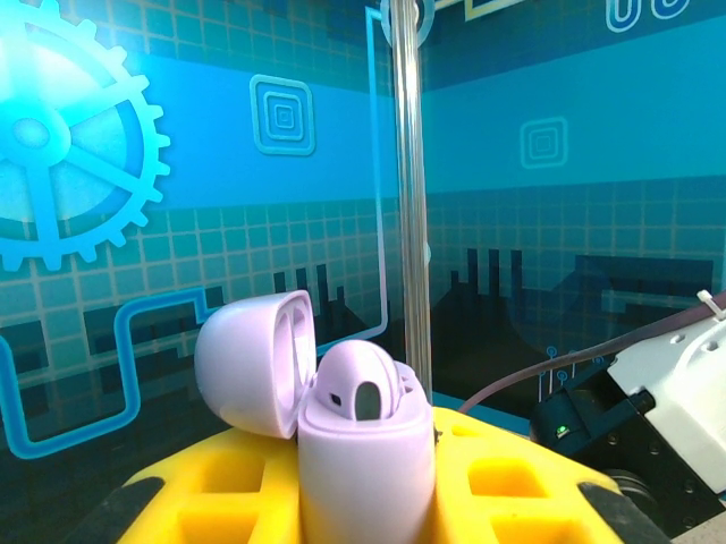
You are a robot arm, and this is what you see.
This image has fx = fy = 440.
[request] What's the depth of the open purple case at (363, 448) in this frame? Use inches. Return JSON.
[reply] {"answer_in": 2.2}
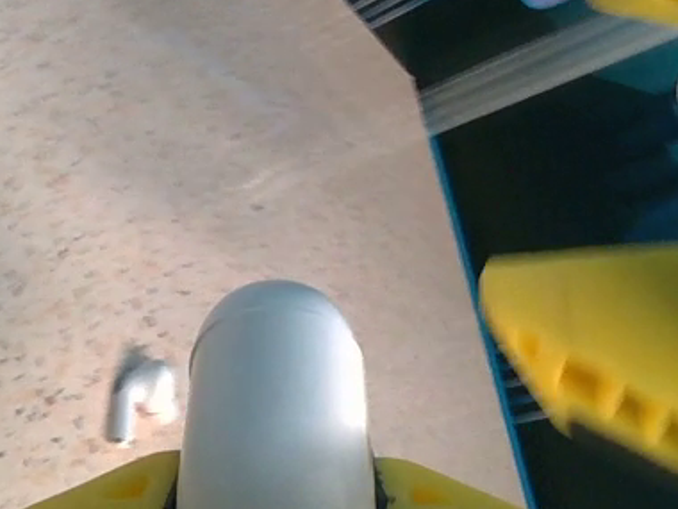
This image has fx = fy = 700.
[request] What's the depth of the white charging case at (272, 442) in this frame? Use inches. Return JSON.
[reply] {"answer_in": 2.6}
